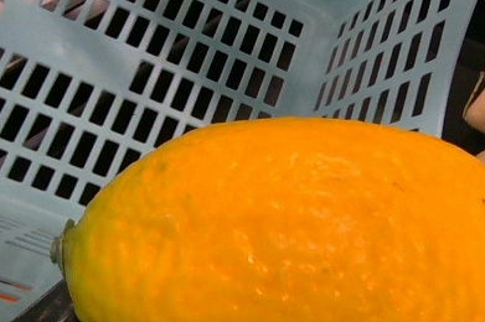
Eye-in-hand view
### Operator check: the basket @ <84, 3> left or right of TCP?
left

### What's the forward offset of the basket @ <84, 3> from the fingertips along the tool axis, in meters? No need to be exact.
0.24

